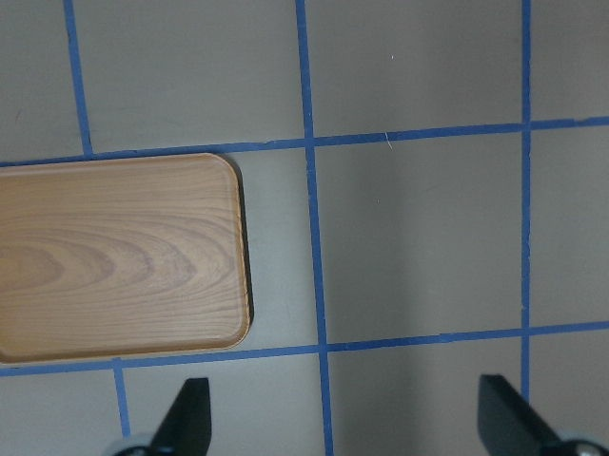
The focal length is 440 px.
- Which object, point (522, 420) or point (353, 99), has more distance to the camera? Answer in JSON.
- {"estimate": "point (353, 99)"}
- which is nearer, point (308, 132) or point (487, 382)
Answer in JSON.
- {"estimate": "point (487, 382)"}
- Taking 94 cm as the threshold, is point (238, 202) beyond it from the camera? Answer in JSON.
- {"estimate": false}
